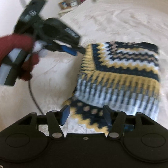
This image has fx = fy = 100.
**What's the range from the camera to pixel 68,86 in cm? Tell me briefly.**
Close to 27.1 centimeters.

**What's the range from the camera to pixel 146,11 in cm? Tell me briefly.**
Close to 44.8 centimeters.

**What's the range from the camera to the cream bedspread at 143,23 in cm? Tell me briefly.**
Close to 35.9 centimeters.

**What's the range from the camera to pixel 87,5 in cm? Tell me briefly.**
Close to 74.9 centimeters.

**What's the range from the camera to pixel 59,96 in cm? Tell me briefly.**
Close to 26.1 centimeters.

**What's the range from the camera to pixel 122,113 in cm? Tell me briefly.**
Close to 8.8 centimeters.

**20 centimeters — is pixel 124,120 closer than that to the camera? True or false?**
true

